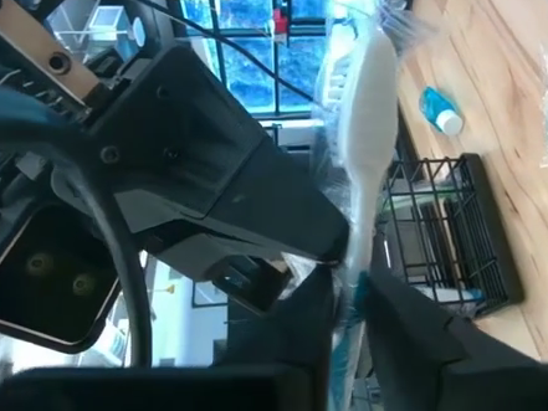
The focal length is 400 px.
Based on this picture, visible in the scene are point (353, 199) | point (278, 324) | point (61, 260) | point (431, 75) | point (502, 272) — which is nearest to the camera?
point (278, 324)

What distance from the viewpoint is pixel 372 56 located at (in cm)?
9.8

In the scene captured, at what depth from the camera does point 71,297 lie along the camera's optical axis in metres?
0.155

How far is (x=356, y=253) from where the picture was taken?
9.6cm

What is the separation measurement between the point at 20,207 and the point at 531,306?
14.02 inches

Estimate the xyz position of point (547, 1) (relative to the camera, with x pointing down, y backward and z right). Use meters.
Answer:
(-0.151, -0.276, 0.202)

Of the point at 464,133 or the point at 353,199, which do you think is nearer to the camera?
the point at 353,199

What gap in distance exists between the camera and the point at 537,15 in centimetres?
28.7

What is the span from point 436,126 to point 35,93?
0.426 meters

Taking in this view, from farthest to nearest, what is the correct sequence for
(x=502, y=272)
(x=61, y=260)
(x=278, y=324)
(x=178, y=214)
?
(x=502, y=272), (x=61, y=260), (x=178, y=214), (x=278, y=324)

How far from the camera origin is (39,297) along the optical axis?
0.148 metres

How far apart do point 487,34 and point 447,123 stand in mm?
96

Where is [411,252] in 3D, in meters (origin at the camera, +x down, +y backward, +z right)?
(0.049, -0.403, 0.142)

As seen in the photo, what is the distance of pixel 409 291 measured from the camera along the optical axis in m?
0.085

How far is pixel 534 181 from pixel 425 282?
14.1 cm

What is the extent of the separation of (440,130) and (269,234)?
399mm

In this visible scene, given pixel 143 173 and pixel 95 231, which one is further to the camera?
pixel 95 231

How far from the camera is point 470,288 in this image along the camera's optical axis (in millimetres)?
385

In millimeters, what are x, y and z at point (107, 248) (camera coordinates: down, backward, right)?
(17, -166, -65)

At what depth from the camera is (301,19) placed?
453.4cm

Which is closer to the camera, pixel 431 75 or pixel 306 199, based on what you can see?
pixel 306 199

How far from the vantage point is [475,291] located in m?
0.375

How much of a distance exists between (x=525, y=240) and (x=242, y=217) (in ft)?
1.016
